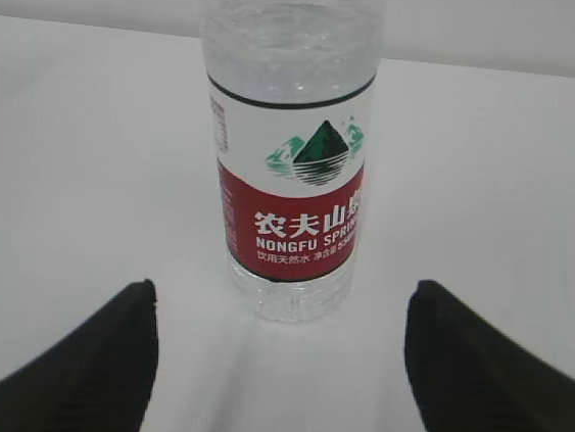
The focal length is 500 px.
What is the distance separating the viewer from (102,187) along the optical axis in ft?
1.05

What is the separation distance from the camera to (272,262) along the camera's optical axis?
0.21m

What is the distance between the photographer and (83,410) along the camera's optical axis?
3.11 inches

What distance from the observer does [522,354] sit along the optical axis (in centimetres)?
8.4

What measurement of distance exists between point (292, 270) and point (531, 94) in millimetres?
296

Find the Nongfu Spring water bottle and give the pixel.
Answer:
(291,161)

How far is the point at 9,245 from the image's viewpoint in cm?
28.4

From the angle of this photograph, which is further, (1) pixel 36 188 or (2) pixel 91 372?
(1) pixel 36 188

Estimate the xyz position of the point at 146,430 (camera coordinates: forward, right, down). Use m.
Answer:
(0.208, -0.057, 0.087)

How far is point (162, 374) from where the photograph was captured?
0.745 feet

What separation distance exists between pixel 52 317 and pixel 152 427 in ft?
0.27

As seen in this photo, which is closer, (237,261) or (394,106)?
(237,261)

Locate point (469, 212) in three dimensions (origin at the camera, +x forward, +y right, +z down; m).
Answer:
(0.304, 0.109, -0.002)

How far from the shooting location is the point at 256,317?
0.820 feet

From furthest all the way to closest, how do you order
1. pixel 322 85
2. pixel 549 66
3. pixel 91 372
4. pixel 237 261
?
pixel 549 66 > pixel 237 261 > pixel 322 85 > pixel 91 372

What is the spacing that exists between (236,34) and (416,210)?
0.19 m

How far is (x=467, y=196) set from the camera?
0.32 m

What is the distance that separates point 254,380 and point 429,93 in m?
0.28
